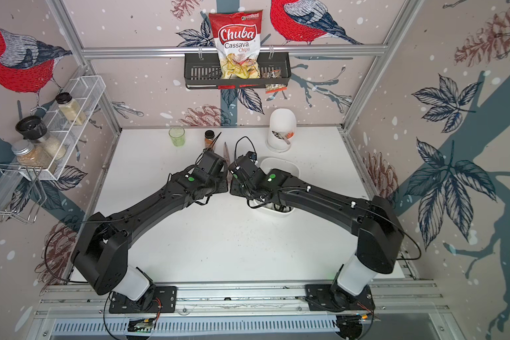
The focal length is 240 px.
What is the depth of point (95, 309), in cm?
73.4
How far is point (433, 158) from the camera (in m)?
0.768
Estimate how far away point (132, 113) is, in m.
1.219
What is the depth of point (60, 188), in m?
0.857
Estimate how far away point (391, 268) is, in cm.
44.8
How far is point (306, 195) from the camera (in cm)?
53.6
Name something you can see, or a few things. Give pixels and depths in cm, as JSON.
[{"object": "spice jar black lid", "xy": [67, 105], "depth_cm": 74.2}, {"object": "green plastic cup", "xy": [177, 134], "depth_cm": 113.4}, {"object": "spice jar silver lid", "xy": [42, 160], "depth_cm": 63.5}, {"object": "small snack packet", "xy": [269, 88], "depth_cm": 91.0}, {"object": "white round container", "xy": [283, 120], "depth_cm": 107.4}, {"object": "white wire spice shelf", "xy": [74, 103], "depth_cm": 75.9}]
